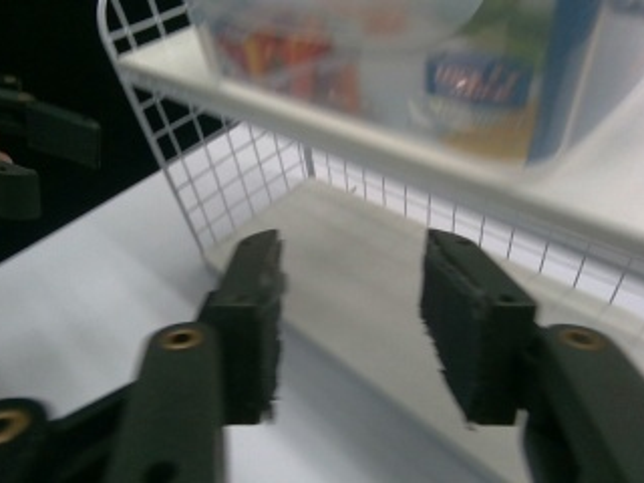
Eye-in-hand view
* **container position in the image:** x=453, y=69
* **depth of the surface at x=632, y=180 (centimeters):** 12.7
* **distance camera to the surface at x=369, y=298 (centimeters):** 35.1
